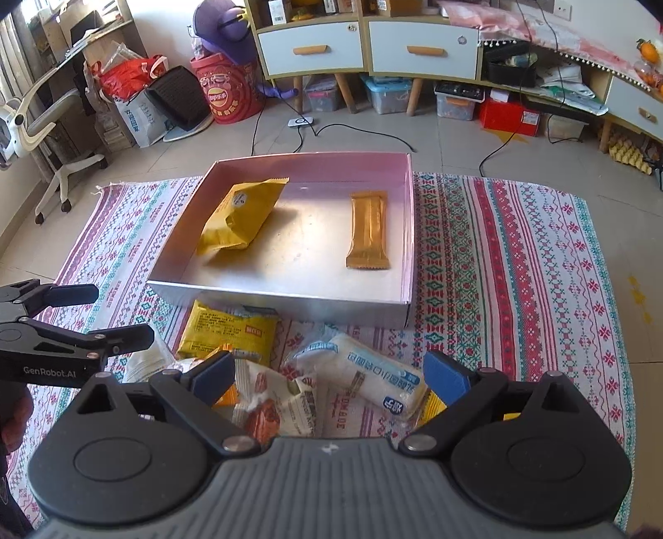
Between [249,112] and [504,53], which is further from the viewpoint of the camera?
[249,112]

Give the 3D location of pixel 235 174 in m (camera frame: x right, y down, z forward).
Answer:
(-0.126, -0.145, 0.385)

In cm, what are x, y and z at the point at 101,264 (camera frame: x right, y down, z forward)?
(-34.1, -2.6, 37.0)

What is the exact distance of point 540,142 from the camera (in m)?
0.897

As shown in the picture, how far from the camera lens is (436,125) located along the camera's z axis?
3.265 feet

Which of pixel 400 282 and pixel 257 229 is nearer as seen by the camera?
pixel 400 282

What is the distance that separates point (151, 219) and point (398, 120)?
0.981 m

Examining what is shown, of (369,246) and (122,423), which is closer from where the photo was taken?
(122,423)

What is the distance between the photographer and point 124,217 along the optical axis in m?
0.420

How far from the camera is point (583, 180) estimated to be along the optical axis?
0.779m

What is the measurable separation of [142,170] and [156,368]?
131.2 cm

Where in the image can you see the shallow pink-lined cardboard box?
[408,232]

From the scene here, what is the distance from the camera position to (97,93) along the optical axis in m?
1.006

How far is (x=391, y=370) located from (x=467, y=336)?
82 mm

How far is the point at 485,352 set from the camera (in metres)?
0.236

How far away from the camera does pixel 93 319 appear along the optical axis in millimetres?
314

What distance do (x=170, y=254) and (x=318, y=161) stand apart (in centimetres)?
20.5

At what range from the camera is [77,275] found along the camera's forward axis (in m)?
0.364
